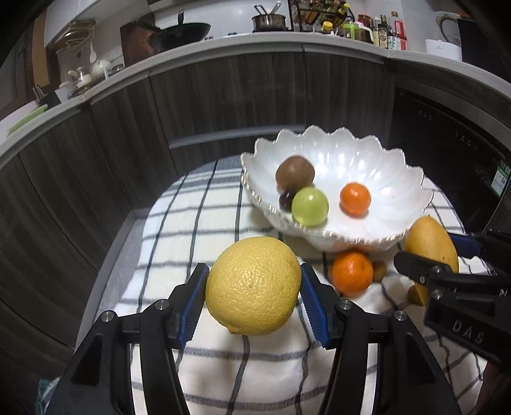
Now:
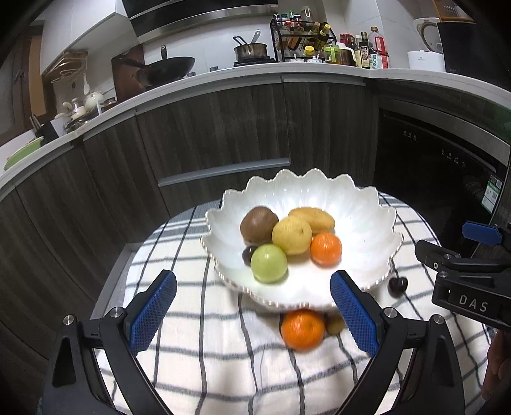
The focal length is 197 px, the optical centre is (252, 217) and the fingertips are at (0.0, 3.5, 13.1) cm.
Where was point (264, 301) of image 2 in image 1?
[325, 233]
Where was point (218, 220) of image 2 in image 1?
[253, 164]
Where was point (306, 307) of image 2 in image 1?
[359, 245]
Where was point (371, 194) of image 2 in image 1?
[398, 156]
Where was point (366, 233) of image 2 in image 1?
[393, 189]
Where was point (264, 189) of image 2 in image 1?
[294, 142]
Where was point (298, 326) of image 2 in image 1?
[350, 266]
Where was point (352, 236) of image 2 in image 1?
[379, 192]
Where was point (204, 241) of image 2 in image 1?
[246, 180]
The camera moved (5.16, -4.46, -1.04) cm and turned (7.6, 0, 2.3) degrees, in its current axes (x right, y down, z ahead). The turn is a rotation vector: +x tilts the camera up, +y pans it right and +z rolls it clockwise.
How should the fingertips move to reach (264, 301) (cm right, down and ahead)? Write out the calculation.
Same point in image 1: (325, 233)
Lens distortion: small
With the camera's turn undone = (325, 233) rotated by (-7.6, 0, -2.3) degrees = (328, 257)
Parallax in x = 328 − 264 = 64 px
Pixels from centre = 328 − 252 = 76 px
Depth = (focal length × move right − pixels from centre × move ahead) ÷ parallax = (197 × 5.16 − 76 × (-1.04)) ÷ 64 = (1016.52 − (-79.04)) ÷ 64 = 1095.56 ÷ 64 = 17.1 cm
Right of the camera ≈ 1.1 cm
Down from the camera ≈ 7.9 cm
From the fingertips = (right, down, depth) − fingertips = (1.1, 7.9, 17.1) − (0.0, 3.5, 13.1) = (1.1, 4.4, 4.0) cm
Between the fingers? no
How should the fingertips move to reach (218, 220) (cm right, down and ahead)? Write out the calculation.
Same point in image 1: (253, 164)
Lens distortion: small
With the camera's turn undone = (253, 164) rotated by (-7.6, 0, -2.3) degrees = (251, 191)
Parallax in x = 251 − 218 = 33 px
Pixels from centre = 251 − 252 = -1 px
Depth = (focal length × move right − pixels from centre × move ahead) ÷ parallax = (197 × 5.16 − (-1) × (-1.04)) ÷ 33 = (1016.52 − 1.04) ÷ 33 = 1015.48 ÷ 33 = 30.8 cm
Right of the camera ≈ -5.5 cm
Down from the camera ≈ 0.4 cm
From the fingertips = (right, down, depth) − fingertips = (-5.5, 0.4, 30.8) − (0.0, 3.5, 13.1) = (-5.5, -3.1, 17.7) cm
Between the fingers? no
